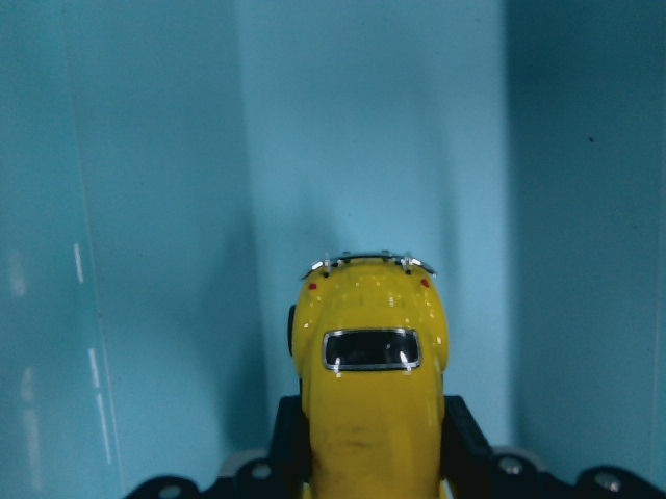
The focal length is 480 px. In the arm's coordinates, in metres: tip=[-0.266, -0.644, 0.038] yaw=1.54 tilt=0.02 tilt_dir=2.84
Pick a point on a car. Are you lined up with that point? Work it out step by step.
Car: pixel (368, 333)
Going straight down, the gripper lands at: (371, 426)
Error right in the image ~ -0.002 m
Error up in the image ~ 0.039 m
Image right, in the arm's axes = (cos(yaw), sin(yaw)) = (cos(1.54), sin(1.54)) = (0.031, 1.000)
Image up, in the arm's axes = (-sin(yaw), cos(yaw)) = (-1.000, 0.031)
Move = error right * image right + error up * image up = -0.002 * (0.031, 1.000) + 0.039 * (-1.000, 0.031) = (-0.039, -0.001) m
Target = tip + move = (-0.266, -0.644) + (-0.039, -0.001) = (-0.305, -0.645) m
Length of the move = sqrt((-0.039)**2 + (-0.001)**2) = 0.039 m
Lined up (within 0.02 m)? 0.039 >= 0.02, so no
